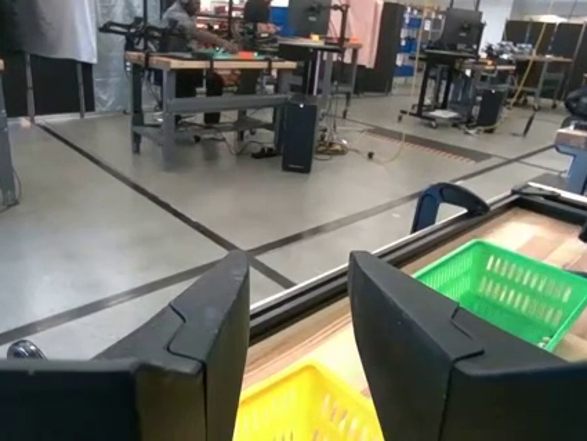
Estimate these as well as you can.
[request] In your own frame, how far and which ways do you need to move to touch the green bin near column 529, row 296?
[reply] right by 245 mm, then down by 181 mm, then forward by 274 mm
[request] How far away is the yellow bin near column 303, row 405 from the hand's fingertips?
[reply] 186 mm
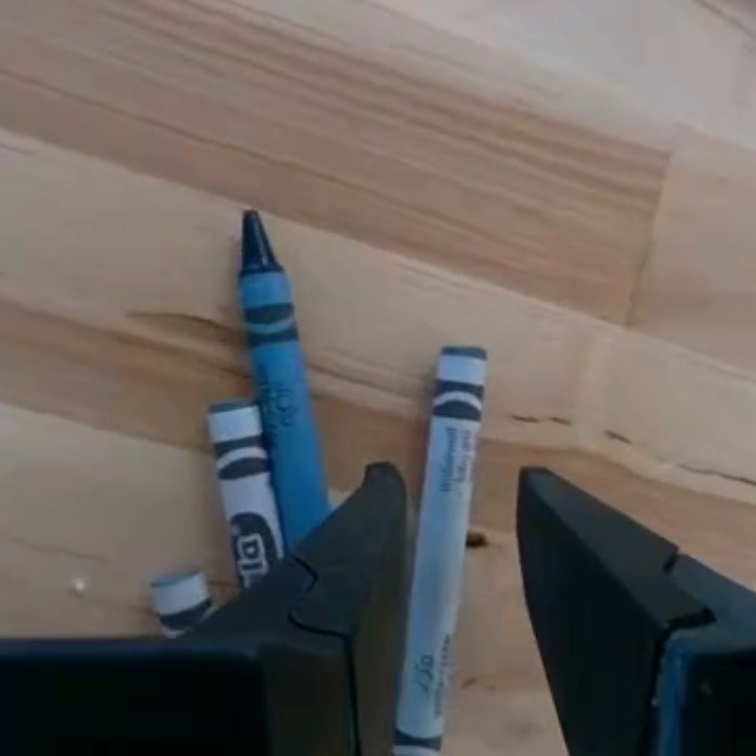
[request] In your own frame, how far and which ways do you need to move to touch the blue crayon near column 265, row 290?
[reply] left by 35 mm, then up by 29 mm, then forward by 18 mm
